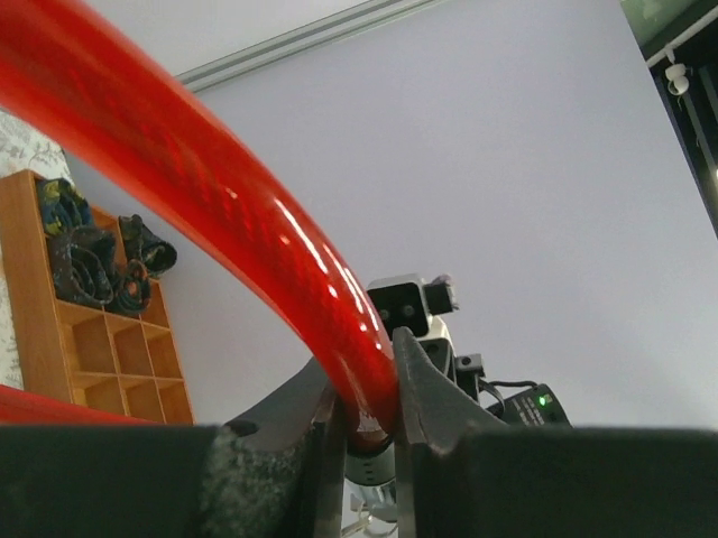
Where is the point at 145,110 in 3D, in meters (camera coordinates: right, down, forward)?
(-0.024, -0.018, 0.056)

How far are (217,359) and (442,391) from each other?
784 mm

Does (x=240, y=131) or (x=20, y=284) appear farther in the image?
(x=240, y=131)

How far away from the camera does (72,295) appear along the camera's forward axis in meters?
0.56

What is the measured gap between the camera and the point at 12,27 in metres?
0.05

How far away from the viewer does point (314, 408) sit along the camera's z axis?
8.4 cm

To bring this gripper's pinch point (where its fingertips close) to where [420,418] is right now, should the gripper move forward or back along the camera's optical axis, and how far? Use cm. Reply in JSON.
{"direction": "back", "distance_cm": 7.1}

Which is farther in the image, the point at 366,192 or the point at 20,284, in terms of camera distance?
the point at 366,192

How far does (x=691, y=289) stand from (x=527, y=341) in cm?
28.1

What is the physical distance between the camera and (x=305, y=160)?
2.682 ft

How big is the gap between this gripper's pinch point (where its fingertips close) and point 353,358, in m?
0.06

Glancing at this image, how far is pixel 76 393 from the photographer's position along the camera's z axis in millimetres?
584

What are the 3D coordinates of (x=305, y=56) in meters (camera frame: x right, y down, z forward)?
(-0.089, -0.358, 0.817)

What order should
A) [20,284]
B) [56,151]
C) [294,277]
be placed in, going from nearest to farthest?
[294,277], [20,284], [56,151]

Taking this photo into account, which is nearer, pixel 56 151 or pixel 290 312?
pixel 290 312

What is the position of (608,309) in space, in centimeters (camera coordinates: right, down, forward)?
(41.2, 6.8, 77.3)

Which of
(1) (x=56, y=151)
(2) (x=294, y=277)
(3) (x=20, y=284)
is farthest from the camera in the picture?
(1) (x=56, y=151)

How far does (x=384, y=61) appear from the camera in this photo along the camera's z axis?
0.81 metres

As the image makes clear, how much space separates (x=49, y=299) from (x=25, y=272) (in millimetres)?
47

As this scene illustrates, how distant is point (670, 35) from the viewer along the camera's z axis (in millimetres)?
1728

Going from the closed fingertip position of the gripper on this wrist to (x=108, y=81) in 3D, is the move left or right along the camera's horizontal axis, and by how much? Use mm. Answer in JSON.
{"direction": "left", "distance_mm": 32}

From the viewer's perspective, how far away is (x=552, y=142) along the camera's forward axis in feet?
2.56

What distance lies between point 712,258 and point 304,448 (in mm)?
912

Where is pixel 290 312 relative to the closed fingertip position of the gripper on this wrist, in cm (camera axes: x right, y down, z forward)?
(-1.5, -1.4, -7.4)

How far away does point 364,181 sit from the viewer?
0.81 metres

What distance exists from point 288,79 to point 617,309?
669 millimetres

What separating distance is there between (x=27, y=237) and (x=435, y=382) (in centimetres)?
61.7
